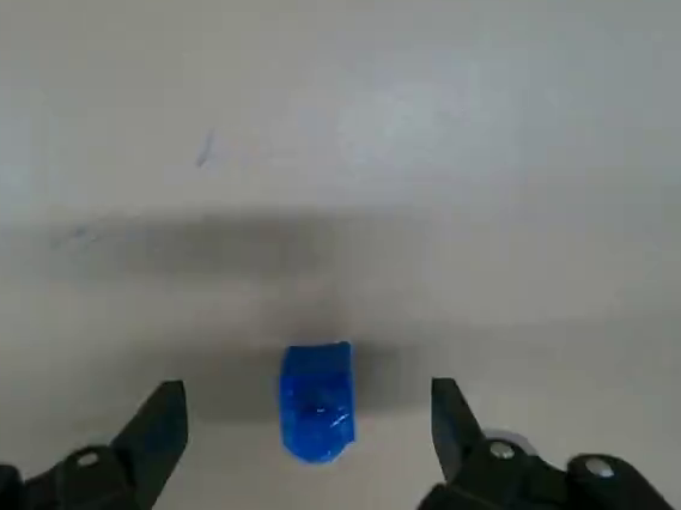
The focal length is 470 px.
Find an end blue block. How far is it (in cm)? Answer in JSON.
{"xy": [316, 375], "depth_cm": 19.1}
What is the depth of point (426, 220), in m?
0.218
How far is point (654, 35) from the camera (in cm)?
21.0
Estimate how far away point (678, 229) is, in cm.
21.9
